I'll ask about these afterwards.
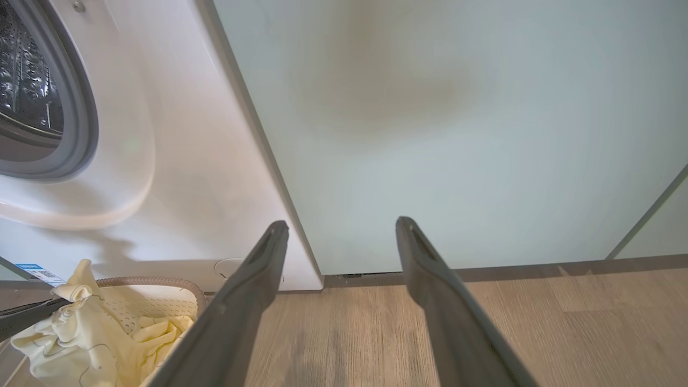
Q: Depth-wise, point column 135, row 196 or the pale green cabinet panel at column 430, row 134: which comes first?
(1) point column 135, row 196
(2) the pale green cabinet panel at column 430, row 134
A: (2)
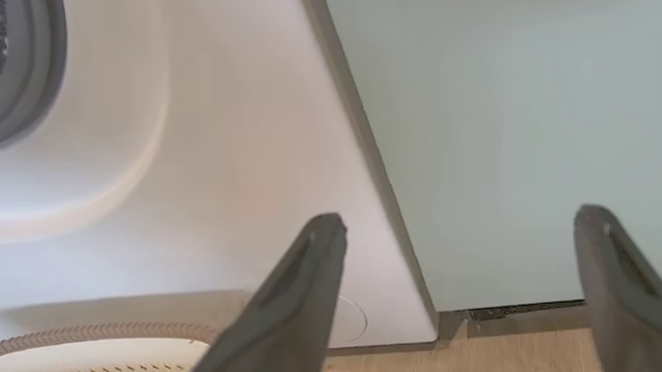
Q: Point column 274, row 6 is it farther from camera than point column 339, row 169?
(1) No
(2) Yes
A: (1)
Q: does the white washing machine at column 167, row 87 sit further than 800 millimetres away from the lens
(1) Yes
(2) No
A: (2)
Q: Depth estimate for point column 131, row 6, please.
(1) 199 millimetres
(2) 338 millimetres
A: (2)
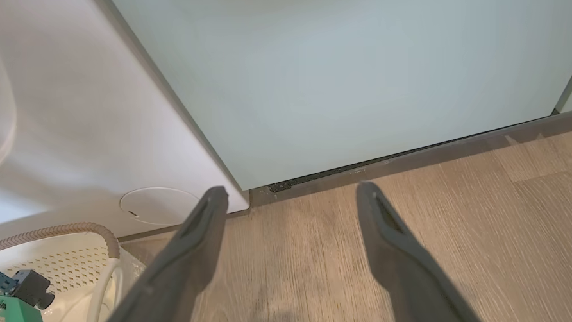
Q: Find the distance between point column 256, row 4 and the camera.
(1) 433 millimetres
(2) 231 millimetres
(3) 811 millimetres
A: (2)
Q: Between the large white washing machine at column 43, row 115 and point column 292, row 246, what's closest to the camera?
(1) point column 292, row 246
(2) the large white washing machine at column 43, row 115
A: (2)
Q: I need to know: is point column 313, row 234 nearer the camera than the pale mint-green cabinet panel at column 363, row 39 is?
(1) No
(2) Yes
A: (1)
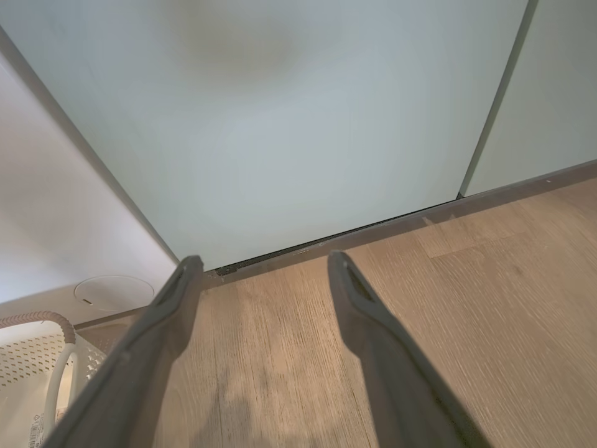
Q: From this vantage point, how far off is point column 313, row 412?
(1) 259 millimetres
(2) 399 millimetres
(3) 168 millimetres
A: (2)
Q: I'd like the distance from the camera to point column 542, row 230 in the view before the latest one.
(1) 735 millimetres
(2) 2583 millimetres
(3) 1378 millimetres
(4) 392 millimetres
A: (4)
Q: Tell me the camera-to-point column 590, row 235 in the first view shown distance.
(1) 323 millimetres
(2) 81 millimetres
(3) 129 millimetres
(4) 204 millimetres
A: (1)
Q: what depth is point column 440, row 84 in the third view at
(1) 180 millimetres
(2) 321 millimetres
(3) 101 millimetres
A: (2)
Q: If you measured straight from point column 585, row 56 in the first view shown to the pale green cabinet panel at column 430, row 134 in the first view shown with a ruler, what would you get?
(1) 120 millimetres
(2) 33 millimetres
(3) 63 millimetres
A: (1)
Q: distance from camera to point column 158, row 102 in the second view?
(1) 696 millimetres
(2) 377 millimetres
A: (2)
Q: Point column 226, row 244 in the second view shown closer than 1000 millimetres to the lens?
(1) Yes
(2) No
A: (1)
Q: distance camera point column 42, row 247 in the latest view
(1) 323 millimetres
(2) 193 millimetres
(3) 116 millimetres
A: (1)
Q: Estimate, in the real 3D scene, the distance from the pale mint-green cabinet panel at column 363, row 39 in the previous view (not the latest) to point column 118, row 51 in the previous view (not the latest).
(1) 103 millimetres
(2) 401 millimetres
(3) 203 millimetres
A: (3)
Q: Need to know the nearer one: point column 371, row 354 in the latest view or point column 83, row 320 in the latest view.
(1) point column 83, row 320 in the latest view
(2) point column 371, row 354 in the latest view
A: (2)
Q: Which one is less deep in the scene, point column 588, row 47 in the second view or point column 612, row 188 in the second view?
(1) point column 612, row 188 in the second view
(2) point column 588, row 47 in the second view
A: (2)
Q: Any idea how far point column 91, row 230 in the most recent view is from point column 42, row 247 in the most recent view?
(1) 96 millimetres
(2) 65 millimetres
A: (2)
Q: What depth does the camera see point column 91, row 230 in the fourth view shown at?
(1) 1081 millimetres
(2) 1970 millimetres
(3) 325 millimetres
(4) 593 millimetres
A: (3)
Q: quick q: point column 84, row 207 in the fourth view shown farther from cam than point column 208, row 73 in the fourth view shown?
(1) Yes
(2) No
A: (1)
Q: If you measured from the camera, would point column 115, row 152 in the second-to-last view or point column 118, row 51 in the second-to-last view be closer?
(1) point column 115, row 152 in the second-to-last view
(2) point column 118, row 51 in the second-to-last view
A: (2)
